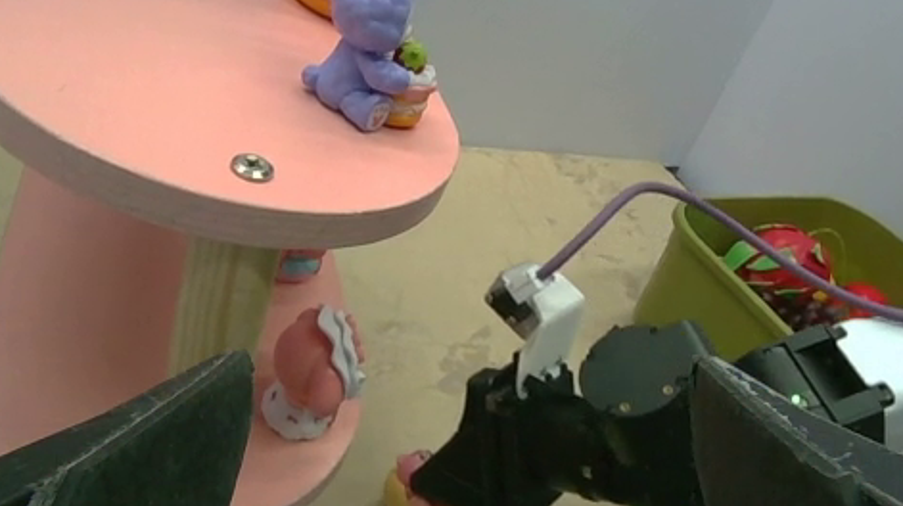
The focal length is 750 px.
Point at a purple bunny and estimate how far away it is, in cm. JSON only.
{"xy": [357, 81], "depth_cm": 27.6}
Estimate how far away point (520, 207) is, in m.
1.012
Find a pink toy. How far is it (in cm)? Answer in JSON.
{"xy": [319, 355], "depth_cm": 33.8}
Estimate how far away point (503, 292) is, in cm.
44.7
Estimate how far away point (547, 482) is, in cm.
45.6
